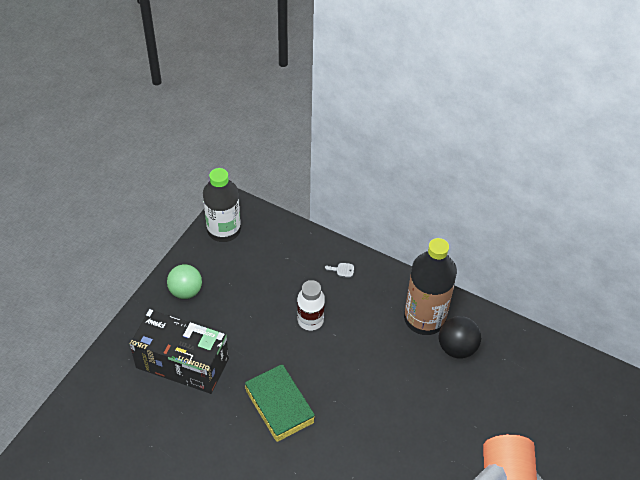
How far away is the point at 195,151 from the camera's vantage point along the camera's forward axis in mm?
2648

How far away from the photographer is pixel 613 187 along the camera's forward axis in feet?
5.742

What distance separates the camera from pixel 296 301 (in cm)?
158.6

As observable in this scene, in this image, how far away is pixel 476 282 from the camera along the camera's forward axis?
215.9 centimetres

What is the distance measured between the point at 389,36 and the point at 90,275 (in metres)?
1.045

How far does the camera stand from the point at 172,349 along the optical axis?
1.439 m

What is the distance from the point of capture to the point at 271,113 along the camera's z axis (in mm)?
2744

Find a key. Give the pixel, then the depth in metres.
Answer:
(342,270), 1.622 metres

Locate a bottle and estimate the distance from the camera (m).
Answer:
(311,306), 1.500 m

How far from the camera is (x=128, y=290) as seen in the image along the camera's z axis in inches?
92.87

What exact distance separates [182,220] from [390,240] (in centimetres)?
59.9

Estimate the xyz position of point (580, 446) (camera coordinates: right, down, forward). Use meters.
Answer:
(0.392, 0.311, 1.436)

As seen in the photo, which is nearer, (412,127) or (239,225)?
(239,225)

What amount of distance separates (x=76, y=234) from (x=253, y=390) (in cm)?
116.3

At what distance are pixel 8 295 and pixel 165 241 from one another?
0.406 m

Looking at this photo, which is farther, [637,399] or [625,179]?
[625,179]

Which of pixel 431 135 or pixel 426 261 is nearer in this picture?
pixel 426 261

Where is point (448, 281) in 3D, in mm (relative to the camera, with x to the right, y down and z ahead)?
(195, 63, 1446)

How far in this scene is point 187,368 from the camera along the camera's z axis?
4.718ft
